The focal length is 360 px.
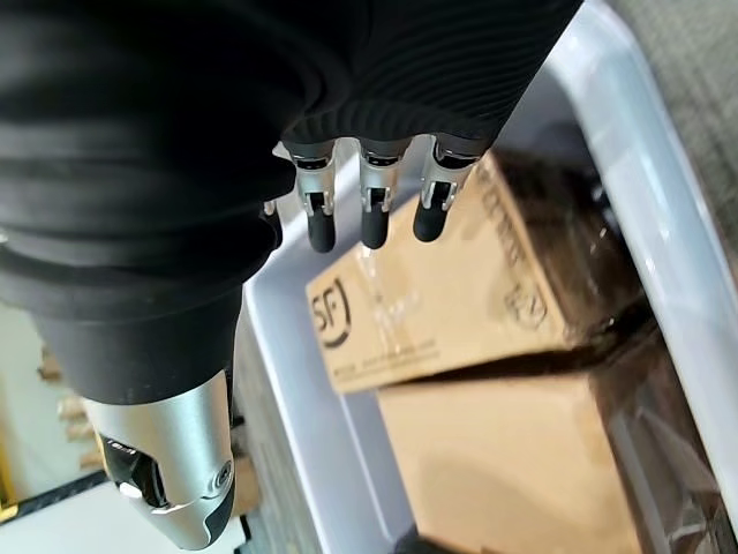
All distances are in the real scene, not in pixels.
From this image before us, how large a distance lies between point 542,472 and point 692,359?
16.4 centimetres

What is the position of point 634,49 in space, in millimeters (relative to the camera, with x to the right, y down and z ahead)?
(130, -113, 165)

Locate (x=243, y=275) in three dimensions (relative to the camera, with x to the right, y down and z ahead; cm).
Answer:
(-1.9, -0.3, 6.4)

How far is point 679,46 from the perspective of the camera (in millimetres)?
464

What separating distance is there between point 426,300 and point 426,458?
0.638 feet

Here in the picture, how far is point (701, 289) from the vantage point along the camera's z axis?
156mm

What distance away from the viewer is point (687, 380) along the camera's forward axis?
16.2 centimetres

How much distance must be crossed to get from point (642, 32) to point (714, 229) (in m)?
0.52

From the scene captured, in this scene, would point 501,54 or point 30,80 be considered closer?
point 30,80

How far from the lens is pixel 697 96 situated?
0.46m

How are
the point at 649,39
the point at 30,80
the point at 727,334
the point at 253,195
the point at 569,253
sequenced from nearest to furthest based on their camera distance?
the point at 30,80
the point at 253,195
the point at 727,334
the point at 569,253
the point at 649,39

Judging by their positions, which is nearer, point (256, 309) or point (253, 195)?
point (253, 195)

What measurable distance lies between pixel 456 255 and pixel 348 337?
15.2 centimetres

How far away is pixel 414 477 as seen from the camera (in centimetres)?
41.8

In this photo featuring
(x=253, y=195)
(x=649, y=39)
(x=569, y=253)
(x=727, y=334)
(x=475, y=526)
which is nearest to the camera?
(x=253, y=195)

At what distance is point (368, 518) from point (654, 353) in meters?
0.40

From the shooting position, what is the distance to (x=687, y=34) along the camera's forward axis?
45.5cm

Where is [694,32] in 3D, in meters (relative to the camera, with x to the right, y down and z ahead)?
(0.439, -0.335, 0.451)

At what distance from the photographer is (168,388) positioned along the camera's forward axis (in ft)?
0.23

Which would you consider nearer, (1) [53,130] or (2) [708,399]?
(1) [53,130]

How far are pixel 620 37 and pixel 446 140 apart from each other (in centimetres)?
12.9

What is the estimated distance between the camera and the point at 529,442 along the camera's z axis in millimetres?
285

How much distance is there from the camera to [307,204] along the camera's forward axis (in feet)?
0.54
